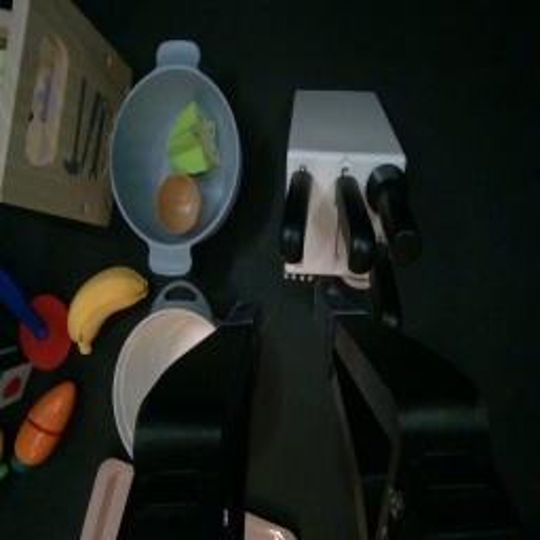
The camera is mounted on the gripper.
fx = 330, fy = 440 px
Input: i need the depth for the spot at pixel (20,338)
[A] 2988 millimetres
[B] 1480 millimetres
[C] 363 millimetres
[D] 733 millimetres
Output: [C]
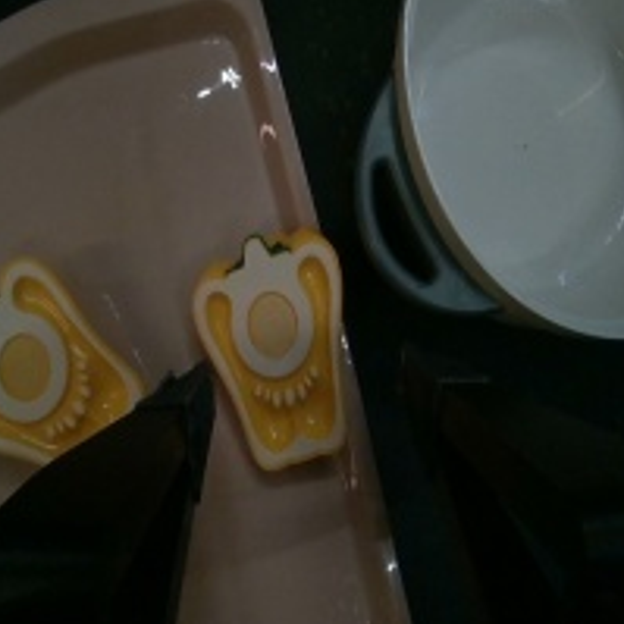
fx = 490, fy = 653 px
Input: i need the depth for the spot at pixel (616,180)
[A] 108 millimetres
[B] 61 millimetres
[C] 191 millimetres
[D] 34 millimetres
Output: [C]
